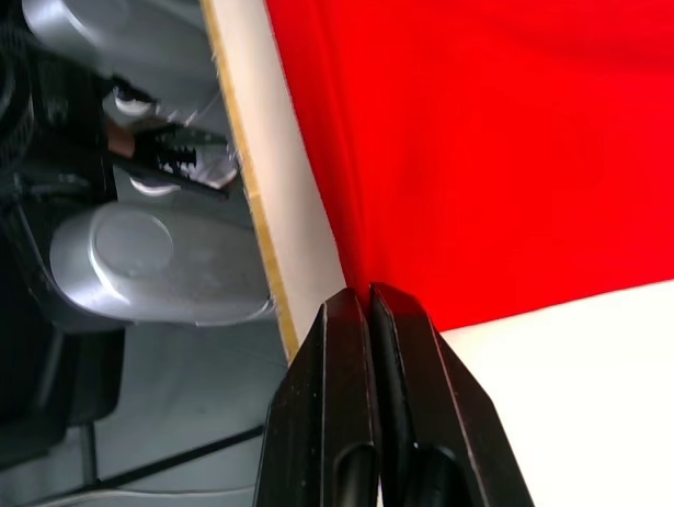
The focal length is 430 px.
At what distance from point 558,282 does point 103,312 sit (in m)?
0.260

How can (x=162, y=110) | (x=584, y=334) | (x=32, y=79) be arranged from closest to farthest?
(x=584, y=334) < (x=32, y=79) < (x=162, y=110)

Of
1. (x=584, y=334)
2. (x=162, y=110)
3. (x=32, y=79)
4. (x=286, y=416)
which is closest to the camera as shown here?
(x=286, y=416)

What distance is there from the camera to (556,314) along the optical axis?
123mm

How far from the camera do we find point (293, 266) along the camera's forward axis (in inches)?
5.15

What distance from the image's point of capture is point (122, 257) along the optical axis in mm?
276

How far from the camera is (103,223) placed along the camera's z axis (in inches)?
10.68

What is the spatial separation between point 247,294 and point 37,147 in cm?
18.2

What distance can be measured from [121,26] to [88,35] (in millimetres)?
26

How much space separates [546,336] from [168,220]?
271mm

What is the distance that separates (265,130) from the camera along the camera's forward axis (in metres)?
0.149

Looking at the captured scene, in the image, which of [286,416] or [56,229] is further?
[56,229]

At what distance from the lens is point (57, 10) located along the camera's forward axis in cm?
29.5

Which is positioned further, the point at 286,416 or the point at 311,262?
the point at 311,262

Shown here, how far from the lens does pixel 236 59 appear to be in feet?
0.532

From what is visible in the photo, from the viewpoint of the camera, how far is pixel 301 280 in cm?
12.9

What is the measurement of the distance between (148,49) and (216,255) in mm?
178

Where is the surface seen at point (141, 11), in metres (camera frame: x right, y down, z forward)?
(-0.154, -0.191, 0.335)

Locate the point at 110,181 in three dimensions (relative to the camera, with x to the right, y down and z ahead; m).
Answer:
(-0.160, -0.051, 0.301)

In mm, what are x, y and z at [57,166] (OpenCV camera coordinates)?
(-175, -55, 266)

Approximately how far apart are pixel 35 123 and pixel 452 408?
0.293 metres

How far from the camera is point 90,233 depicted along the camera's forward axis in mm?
263

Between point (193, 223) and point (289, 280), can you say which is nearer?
point (289, 280)
